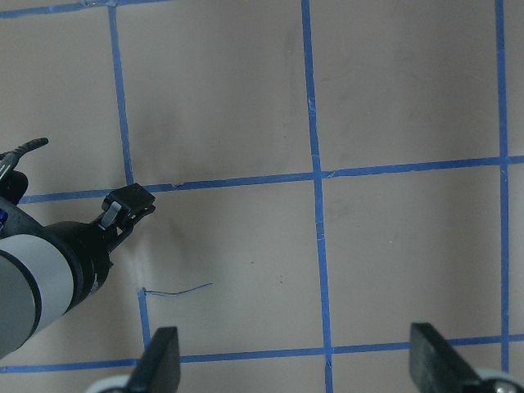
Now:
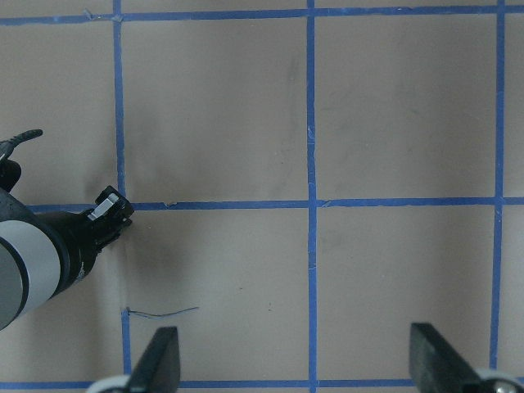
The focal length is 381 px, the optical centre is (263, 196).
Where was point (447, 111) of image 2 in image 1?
[447, 74]
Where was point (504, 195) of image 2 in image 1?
[509, 154]
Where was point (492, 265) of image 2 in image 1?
[500, 225]
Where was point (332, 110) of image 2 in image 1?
[332, 81]
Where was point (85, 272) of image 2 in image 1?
moved
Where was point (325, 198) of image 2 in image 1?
[329, 169]
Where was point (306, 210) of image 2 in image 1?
[312, 182]
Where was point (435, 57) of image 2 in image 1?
[433, 19]
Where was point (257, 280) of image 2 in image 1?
[267, 254]
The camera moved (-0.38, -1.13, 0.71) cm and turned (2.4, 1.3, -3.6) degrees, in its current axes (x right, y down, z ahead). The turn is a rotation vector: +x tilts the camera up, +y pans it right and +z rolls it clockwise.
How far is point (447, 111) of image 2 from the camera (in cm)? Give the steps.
Match in image 1: (447, 74)
Lens distortion: small
Without the rotation = (447, 74) rotated by (-2.4, -1.3, 3.6) degrees = (441, 104)
Parallax in y = 104 - 111 = -7 px, too small to triangulate
Estimated depth ~ 48.1 cm
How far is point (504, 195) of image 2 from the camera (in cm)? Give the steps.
Match in image 1: (509, 154)
Lens distortion: small
Without the rotation = (509, 154) rotated by (-2.4, -1.3, 3.6) degrees = (498, 186)
Parallax in y = 186 - 195 = -9 px, too small to triangulate
Estimated depth ~ 48.7 cm
